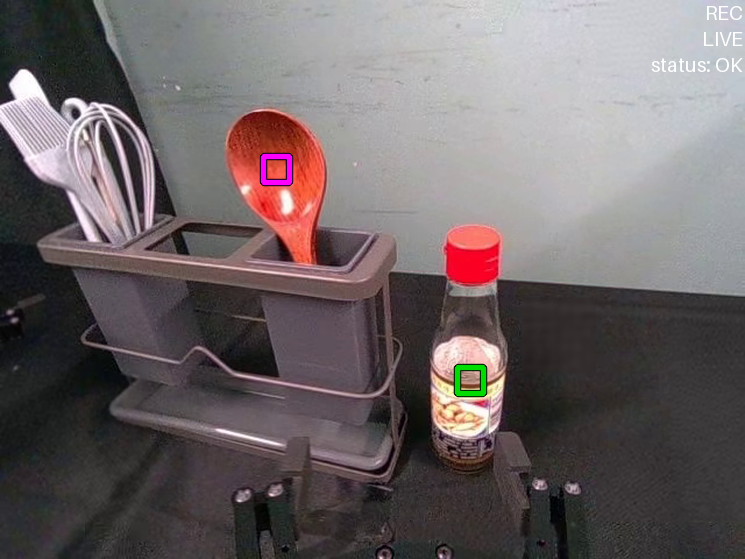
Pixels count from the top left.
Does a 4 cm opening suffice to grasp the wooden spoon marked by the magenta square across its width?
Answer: no
